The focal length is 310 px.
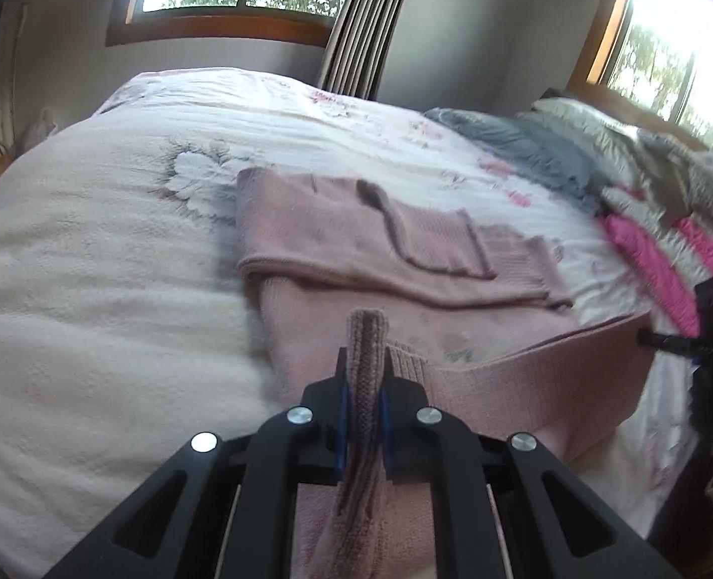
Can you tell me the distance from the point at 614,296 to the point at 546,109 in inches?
39.73

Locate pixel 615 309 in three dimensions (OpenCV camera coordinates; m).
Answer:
(0.540, 0.044, 0.476)

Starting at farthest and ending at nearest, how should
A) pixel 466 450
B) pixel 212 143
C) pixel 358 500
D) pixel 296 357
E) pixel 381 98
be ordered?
pixel 381 98 > pixel 212 143 > pixel 296 357 > pixel 358 500 > pixel 466 450

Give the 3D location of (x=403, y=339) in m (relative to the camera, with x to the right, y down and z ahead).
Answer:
(0.038, 0.041, 0.249)

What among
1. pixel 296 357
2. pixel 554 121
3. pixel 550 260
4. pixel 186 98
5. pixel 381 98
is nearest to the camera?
pixel 296 357

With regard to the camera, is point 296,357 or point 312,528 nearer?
point 312,528

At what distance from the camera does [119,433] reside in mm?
118

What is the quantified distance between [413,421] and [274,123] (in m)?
0.601

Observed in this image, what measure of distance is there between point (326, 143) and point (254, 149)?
146 mm

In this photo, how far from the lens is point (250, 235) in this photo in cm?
25.8

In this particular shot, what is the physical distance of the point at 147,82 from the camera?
0.612 meters

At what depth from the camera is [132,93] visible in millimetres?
551

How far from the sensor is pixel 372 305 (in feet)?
0.881

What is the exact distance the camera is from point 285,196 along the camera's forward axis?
0.307 metres

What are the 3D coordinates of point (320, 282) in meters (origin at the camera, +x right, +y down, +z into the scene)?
(-0.031, -0.006, 0.263)

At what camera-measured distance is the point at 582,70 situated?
3.536 feet

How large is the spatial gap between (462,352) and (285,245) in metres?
0.198

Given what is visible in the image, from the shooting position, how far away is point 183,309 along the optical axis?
0.201 meters

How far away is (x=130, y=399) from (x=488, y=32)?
7.915 feet

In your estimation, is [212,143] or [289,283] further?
[212,143]

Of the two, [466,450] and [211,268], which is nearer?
[466,450]

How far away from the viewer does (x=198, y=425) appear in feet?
0.473

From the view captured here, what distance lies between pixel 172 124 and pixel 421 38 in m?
1.731
